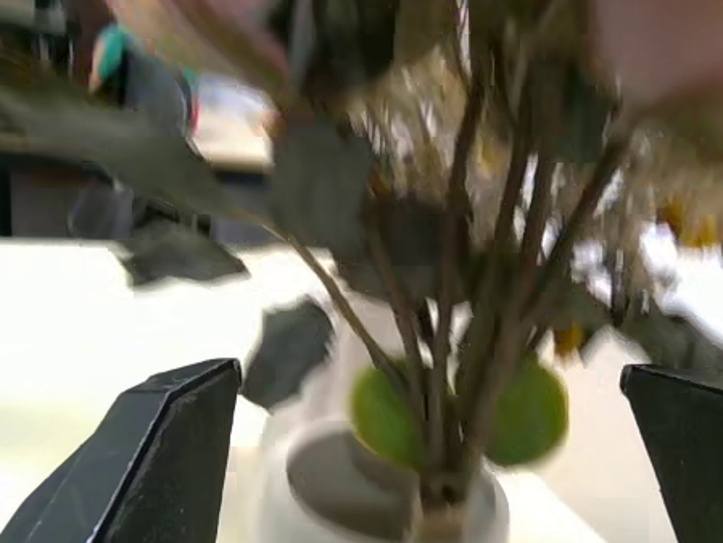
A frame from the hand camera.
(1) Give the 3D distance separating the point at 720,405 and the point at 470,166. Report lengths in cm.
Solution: about 6.2 cm
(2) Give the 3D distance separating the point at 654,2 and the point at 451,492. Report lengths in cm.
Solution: about 12.1 cm
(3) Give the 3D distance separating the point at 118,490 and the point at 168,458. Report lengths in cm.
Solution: about 0.9 cm
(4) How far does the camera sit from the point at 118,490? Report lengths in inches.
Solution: about 2.4 in
